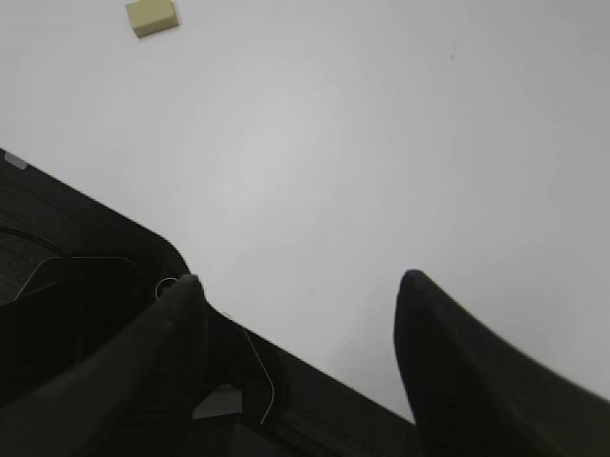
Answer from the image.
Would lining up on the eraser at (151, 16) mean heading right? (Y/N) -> N
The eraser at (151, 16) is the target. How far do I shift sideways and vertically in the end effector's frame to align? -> left 101 mm; up 61 mm
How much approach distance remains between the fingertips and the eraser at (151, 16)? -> 260 mm
